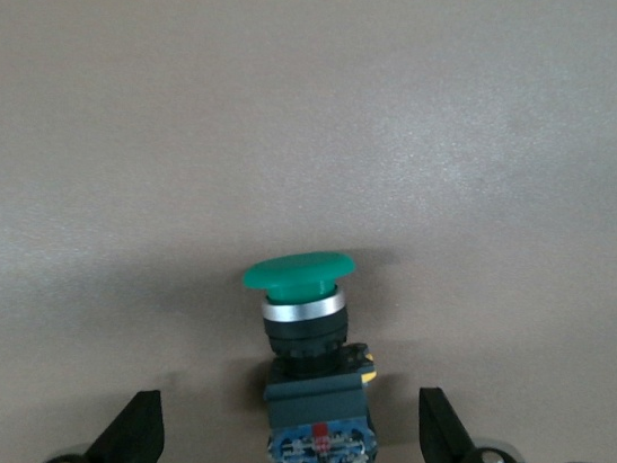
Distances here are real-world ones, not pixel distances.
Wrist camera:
line length the spot at pixel (535, 24) to the spot at pixel (541, 148) - 1.7 in.
direct distance the spot at pixel (607, 281)–the button @ (308, 350) - 4.4 in.
depth reading for the button @ (308, 350) - 5.5 in.
